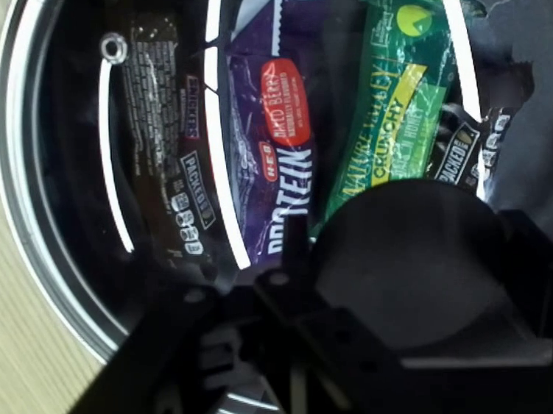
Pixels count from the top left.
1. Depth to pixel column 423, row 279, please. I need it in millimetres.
141
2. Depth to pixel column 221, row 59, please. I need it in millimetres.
236
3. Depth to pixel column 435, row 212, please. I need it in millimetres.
142
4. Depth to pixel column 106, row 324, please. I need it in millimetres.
228
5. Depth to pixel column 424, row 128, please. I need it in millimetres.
225
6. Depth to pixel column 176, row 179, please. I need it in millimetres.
252
